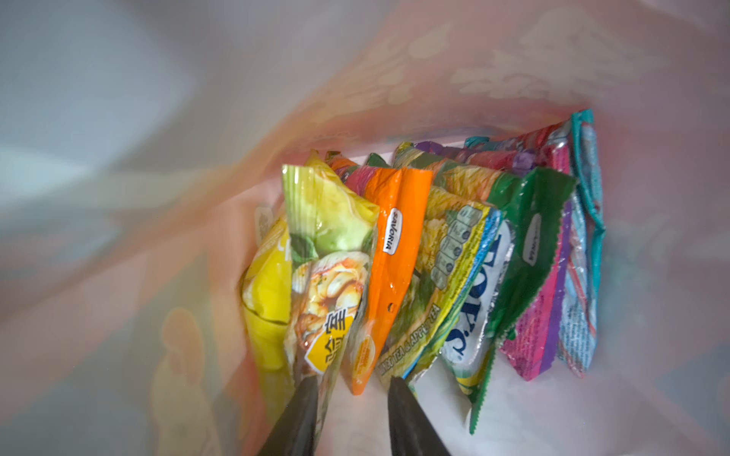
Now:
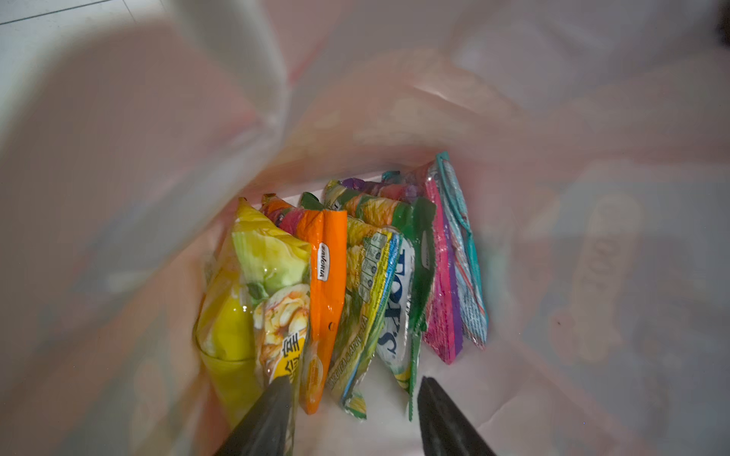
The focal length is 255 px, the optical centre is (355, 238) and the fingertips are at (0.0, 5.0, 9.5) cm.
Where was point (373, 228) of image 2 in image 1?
[462, 200]
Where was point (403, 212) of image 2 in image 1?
[508, 186]
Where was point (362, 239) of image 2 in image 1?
[445, 212]
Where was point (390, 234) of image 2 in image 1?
[487, 210]
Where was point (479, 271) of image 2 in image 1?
[600, 281]
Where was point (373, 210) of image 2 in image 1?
[462, 180]
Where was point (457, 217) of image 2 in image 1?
[586, 205]
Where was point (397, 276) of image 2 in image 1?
[483, 267]
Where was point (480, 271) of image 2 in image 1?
[602, 281]
